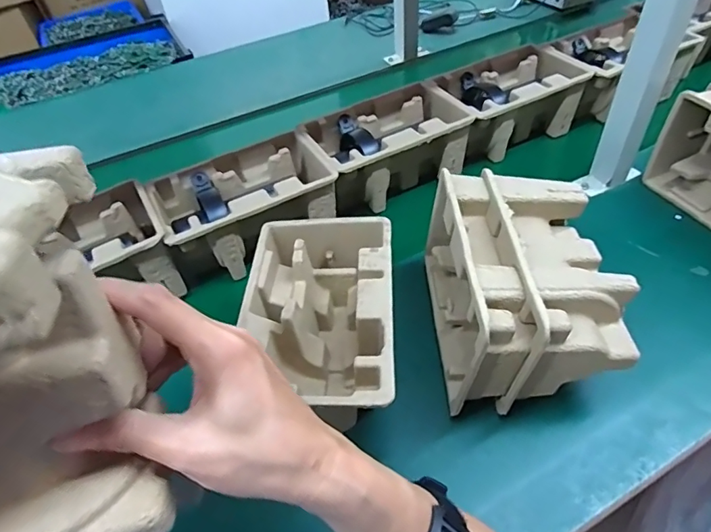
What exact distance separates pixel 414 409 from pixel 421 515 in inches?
9.51

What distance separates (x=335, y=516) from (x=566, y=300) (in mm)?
271

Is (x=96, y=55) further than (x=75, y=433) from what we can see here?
Yes

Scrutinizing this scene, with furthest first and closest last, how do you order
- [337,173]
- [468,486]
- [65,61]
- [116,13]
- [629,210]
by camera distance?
[116,13] → [65,61] → [629,210] → [337,173] → [468,486]

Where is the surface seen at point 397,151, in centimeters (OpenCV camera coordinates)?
(5.7, -15.4, 64.0)

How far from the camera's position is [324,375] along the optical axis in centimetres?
50.5

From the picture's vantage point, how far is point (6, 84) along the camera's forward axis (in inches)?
57.54

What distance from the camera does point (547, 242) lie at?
0.48 m

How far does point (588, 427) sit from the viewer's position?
46.1 centimetres

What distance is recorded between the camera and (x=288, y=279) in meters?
0.52

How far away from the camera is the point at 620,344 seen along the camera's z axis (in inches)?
16.70

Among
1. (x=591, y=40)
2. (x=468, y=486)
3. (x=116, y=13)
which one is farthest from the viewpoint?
(x=116, y=13)

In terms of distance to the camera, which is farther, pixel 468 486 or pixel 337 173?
pixel 337 173

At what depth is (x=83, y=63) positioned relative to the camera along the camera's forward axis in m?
1.53

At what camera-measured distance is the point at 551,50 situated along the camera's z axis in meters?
0.78

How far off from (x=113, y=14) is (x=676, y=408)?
243.3cm

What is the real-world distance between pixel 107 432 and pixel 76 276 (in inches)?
2.97

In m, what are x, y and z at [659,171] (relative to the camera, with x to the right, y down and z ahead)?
(0.431, -0.134, 0.674)

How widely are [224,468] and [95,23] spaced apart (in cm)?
235.8

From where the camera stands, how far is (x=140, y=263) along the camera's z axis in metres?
0.55

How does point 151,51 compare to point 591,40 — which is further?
point 151,51

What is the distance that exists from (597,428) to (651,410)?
2.30 inches

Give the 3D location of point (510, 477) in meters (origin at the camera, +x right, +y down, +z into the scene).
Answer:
(0.142, 0.195, 0.437)
